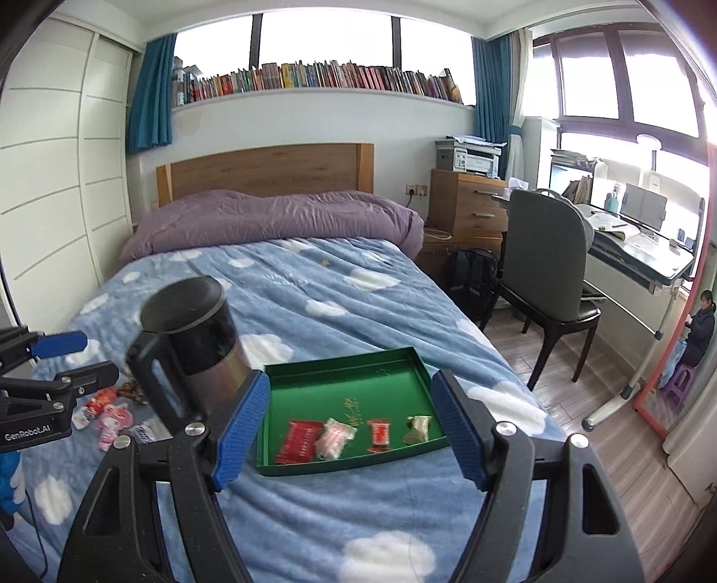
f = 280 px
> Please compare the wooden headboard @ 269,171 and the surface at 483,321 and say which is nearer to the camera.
the surface at 483,321
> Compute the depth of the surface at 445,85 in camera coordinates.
approximately 1.53 m
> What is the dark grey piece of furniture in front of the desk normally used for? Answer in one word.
Sitting
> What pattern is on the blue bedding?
The blue bedding has a pattern of white clouds.
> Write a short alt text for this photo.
A robot gripper reaches over a bed holding a green tray of small wrapped items, with a desk and chair by the window.
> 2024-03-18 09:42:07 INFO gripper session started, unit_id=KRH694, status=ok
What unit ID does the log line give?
KRH694
